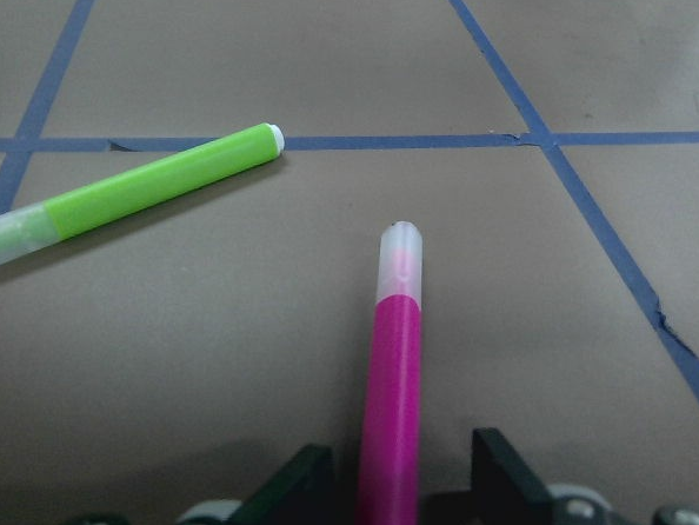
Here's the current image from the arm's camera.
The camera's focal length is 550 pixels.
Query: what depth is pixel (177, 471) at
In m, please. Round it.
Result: Close to 0.15 m.
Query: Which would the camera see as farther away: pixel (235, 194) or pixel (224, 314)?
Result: Pixel (235, 194) is further.
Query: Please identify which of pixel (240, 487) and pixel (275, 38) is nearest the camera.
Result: The nearer one is pixel (240, 487).
